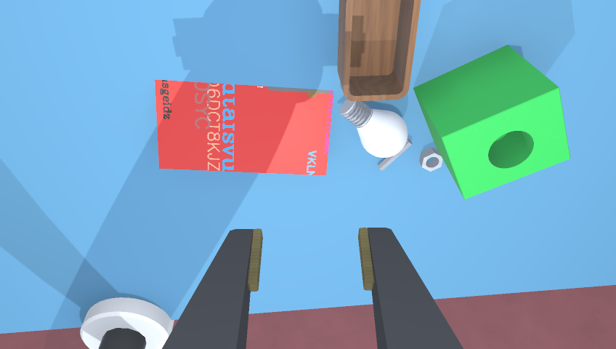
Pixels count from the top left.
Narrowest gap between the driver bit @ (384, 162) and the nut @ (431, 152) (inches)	0.5 inches
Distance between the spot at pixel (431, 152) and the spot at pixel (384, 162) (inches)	1.5 inches
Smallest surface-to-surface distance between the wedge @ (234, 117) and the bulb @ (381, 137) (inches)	0.4 inches
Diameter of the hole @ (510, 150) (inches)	1.1 inches
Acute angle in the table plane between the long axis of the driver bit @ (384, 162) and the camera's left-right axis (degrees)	50 degrees
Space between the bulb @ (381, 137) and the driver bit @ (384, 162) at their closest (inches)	0.5 inches
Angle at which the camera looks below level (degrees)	53 degrees
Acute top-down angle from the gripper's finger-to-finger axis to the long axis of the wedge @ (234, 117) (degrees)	6 degrees
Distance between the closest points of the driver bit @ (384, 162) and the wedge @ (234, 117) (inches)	1.7 inches
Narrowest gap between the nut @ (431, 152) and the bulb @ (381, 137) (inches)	1.2 inches
